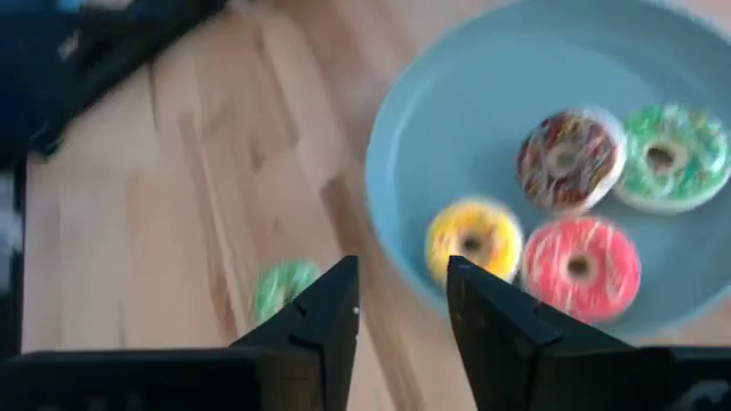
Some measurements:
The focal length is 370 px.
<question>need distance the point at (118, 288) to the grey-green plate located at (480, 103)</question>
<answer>Around 311 mm</answer>
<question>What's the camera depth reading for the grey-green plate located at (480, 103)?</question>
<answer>Around 218 mm</answer>
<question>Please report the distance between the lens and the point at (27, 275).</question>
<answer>Around 354 mm</answer>
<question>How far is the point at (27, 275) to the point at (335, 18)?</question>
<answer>Around 375 mm</answer>
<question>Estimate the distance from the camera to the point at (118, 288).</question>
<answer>Around 302 mm</answer>
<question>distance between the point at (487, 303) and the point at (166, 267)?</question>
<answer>Around 280 mm</answer>
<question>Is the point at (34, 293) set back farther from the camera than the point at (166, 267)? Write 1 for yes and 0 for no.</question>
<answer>1</answer>
